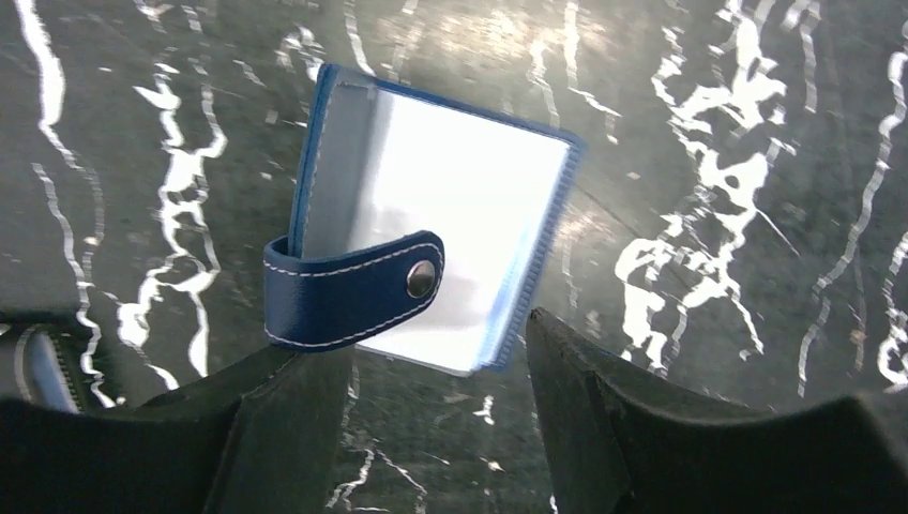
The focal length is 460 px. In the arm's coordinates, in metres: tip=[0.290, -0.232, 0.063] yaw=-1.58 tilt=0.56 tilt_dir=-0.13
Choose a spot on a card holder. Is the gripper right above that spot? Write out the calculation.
Card holder: pixel (428, 215)
Going straight down, the gripper lands at: (431, 268)
Offset right in the image: about -0.001 m
Offset up in the image: about 0.023 m
Image right, in the arm's axes = (cos(yaw), sin(yaw)) = (cos(-1.58), sin(-1.58)) = (-0.009, -1.000)
Image up, in the arm's axes = (-sin(yaw), cos(yaw)) = (1.000, -0.009)
Move = offset right * image right + offset up * image up = -0.001 * (-0.009, -1.000) + 0.023 * (1.000, -0.009) = (0.023, 0.001) m
New position = tip + move = (0.290, -0.232) + (0.023, 0.001) = (0.313, -0.231) m
Distance to move = sqrt(0.023^2 + 0.001^2) = 0.023 m
Lined up (within 0.02 m)? 0.023 >= 0.02, so no
